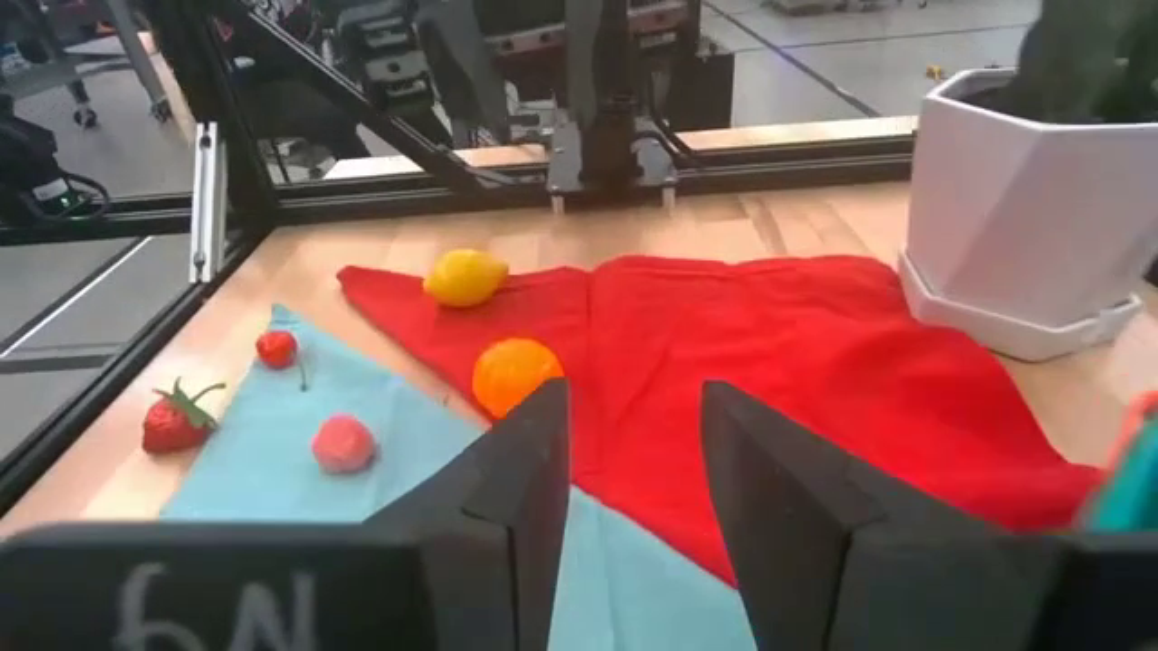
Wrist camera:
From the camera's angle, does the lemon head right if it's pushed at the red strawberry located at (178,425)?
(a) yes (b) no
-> (b)
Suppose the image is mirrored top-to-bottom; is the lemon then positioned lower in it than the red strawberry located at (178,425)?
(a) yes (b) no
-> (a)
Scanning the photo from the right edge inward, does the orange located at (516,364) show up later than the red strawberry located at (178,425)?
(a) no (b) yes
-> (a)
